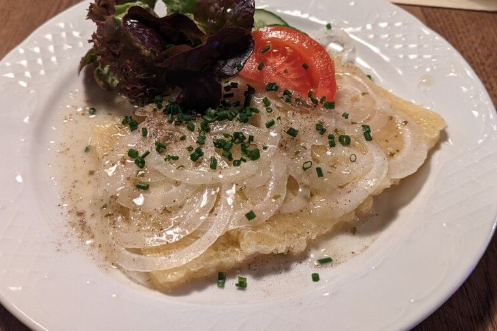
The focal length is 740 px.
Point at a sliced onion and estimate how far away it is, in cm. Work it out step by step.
Pixel: (180, 252)
Edge pixels: (128, 270), (229, 220)
Span in the image = sqrt((229 - 128)^2 + (270 - 220)^2) = 113 px
Actual span: about 5.2 cm
Depth = focal length * actual span / span in the image = 740 * 5.2 / 113 = 34.1 cm
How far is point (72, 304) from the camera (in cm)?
31.5
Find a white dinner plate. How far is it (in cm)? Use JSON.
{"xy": [270, 302], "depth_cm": 32.1}
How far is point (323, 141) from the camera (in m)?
0.372
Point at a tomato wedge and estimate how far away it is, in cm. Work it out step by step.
Pixel: (291, 62)
Edge pixels: (255, 46), (336, 83)
Span in the image = sqrt((336 - 255)^2 + (83 - 46)^2) = 89 px
Actual span: about 4.9 cm
Depth = focal length * actual span / span in the image = 740 * 4.9 / 89 = 40.7 cm
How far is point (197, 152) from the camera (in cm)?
36.1
